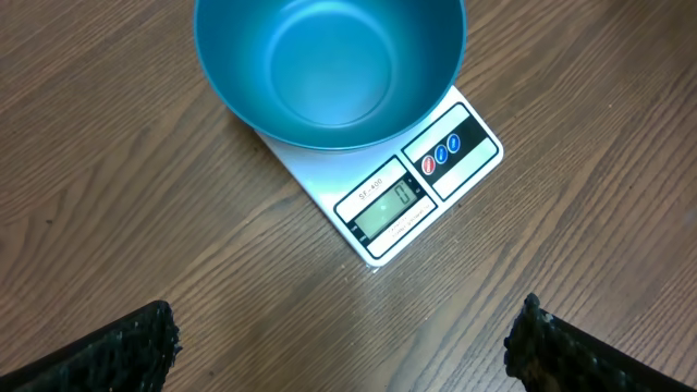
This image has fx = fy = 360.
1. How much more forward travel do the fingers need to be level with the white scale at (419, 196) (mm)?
Still 188 millimetres.
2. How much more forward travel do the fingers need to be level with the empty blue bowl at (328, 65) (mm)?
Still 223 millimetres.
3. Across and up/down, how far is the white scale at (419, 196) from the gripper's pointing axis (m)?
To center the white scale at (419, 196) on the tool axis, the gripper moves 0.057 metres right and 0.054 metres down.
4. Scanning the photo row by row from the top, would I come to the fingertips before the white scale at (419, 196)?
No.
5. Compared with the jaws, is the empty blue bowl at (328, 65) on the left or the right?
Easy: left.
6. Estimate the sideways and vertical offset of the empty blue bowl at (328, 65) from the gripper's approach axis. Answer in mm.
Move the gripper 17 millimetres left and 42 millimetres up.
